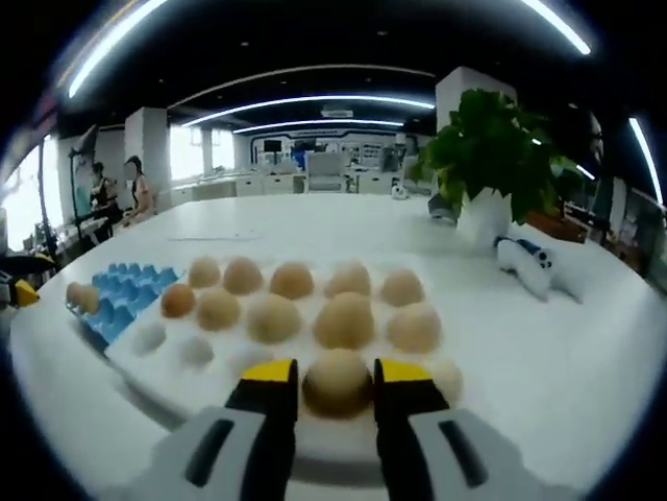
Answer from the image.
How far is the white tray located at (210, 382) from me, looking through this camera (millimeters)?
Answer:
105mm
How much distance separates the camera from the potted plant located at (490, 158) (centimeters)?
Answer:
27.4cm
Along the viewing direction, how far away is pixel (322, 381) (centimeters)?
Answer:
10.0cm
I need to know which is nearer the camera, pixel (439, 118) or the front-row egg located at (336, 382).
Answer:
The front-row egg located at (336, 382)
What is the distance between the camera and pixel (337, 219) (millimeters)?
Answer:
542mm
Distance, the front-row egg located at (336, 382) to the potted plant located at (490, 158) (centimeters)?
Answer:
39.0cm
